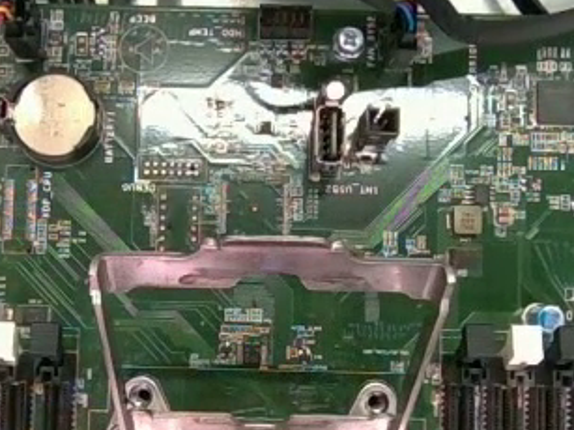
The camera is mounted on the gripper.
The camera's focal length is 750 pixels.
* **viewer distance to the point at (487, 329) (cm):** 16.7
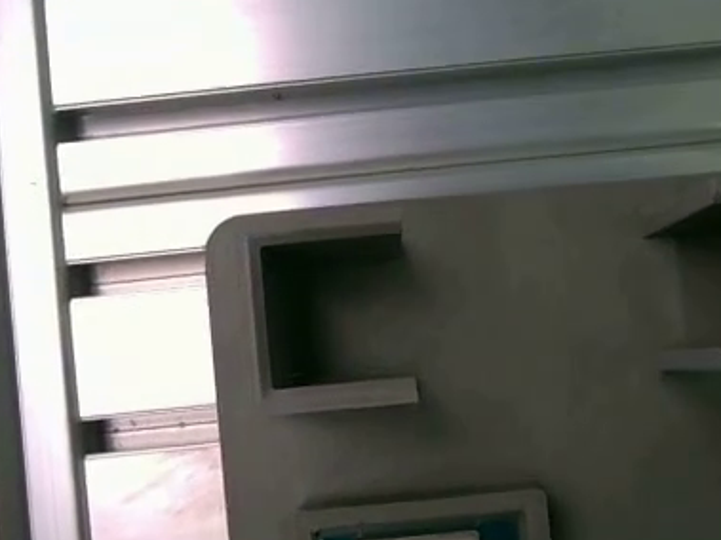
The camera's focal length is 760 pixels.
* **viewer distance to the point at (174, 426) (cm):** 19.1
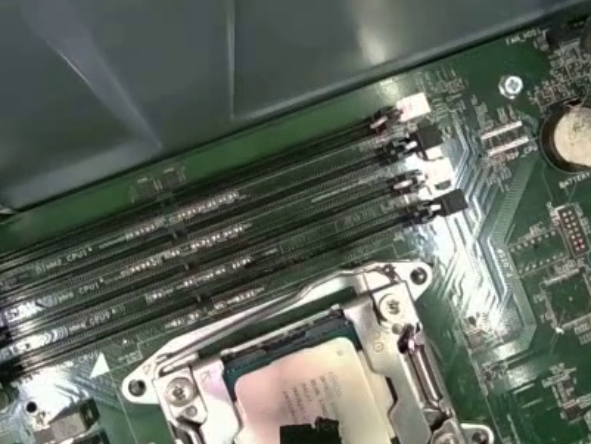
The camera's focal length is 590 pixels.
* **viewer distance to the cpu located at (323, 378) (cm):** 17.6
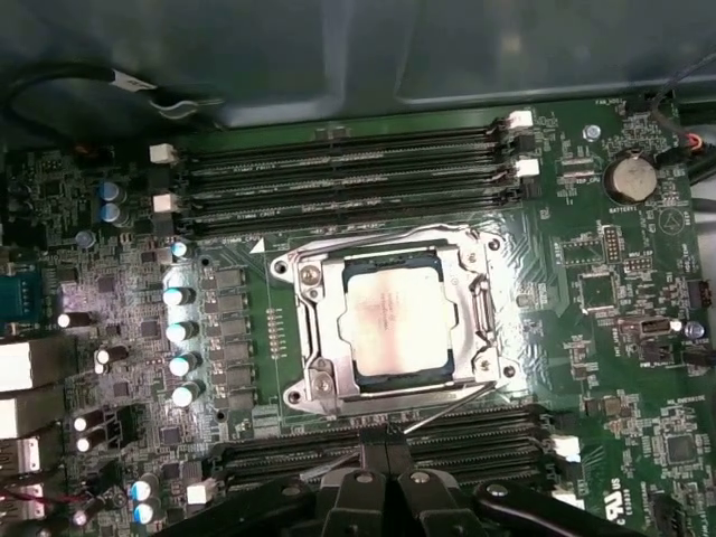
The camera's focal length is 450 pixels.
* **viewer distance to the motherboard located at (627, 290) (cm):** 19.9
